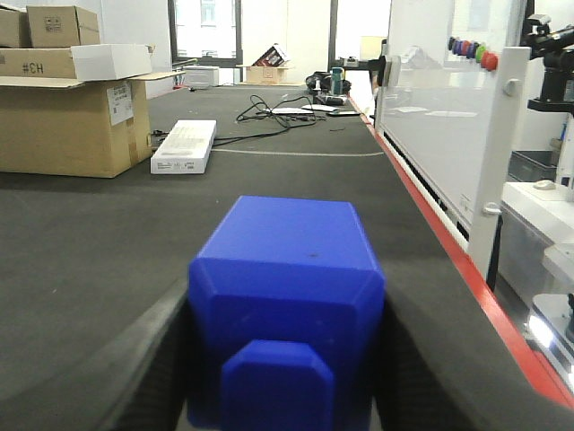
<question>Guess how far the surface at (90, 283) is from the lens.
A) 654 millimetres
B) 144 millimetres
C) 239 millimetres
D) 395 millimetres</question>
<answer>A</answer>
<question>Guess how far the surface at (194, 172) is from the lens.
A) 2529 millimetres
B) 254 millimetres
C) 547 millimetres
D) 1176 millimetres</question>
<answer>D</answer>
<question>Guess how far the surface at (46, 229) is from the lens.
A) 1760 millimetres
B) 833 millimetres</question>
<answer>B</answer>
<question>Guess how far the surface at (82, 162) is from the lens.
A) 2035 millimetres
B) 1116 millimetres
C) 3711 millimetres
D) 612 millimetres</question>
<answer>B</answer>
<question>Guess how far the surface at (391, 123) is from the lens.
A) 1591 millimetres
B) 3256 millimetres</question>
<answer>A</answer>
